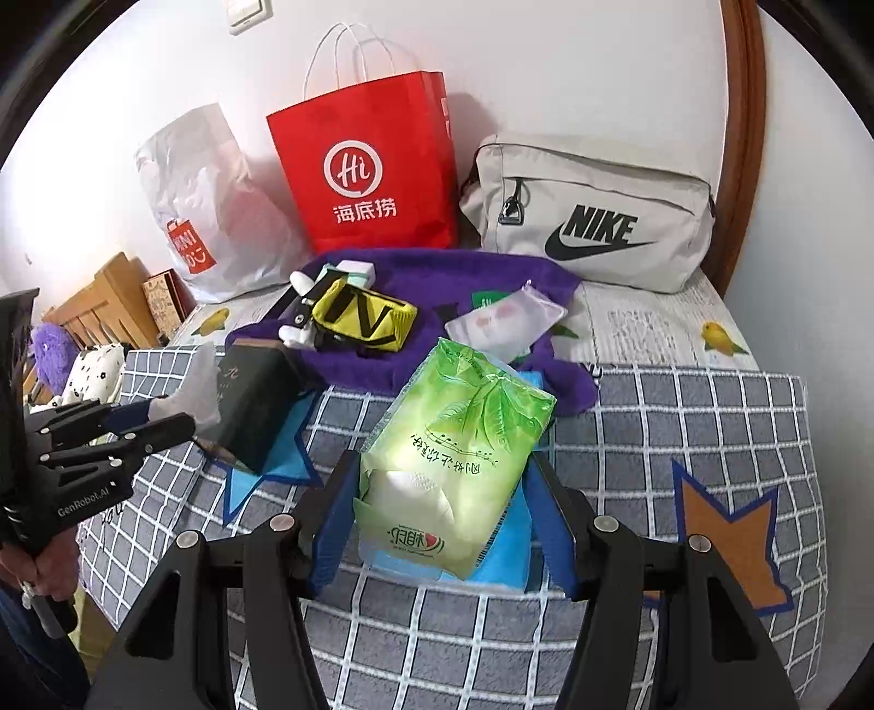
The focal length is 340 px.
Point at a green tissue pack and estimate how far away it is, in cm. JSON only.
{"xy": [453, 464], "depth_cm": 11.2}
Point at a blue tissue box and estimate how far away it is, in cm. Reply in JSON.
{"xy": [502, 562], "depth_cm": 16.0}
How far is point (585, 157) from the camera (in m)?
0.33
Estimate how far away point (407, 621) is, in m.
0.18
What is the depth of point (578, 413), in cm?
27.5
